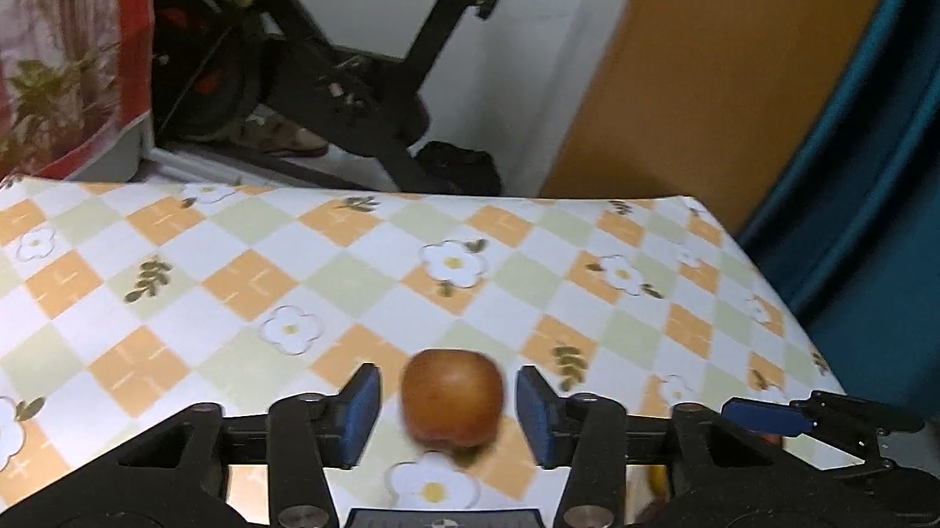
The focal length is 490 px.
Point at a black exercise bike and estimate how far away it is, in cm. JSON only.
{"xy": [326, 70], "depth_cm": 73.8}
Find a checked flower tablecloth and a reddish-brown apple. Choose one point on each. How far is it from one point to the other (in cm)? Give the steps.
Checked flower tablecloth: pixel (261, 277), depth ≈ 33.7 cm
Reddish-brown apple: pixel (452, 400), depth ≈ 24.9 cm
Offset across the image ≈ 15.1 cm
Depth offset = 33.7 - 24.9 = 8.8 cm
Straight-line distance = √(offset across the image² + depth offset²) = √(15.1² + 8.8²) = 17.5 cm
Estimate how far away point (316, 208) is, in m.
0.408
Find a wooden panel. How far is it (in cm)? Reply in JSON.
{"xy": [747, 18], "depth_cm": 44.5}
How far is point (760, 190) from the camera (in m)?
0.587
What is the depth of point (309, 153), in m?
1.255
